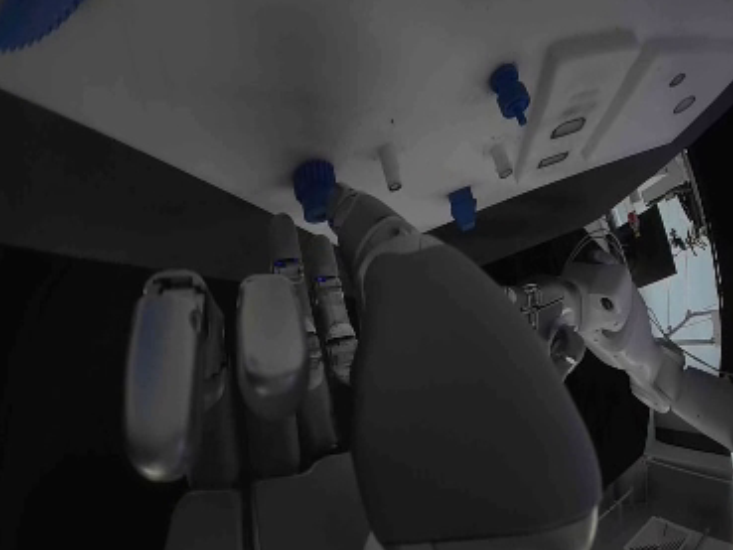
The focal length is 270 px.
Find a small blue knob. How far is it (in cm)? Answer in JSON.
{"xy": [511, 92], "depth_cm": 9.6}
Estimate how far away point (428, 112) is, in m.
0.114
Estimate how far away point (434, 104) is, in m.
0.110
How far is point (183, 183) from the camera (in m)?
0.101
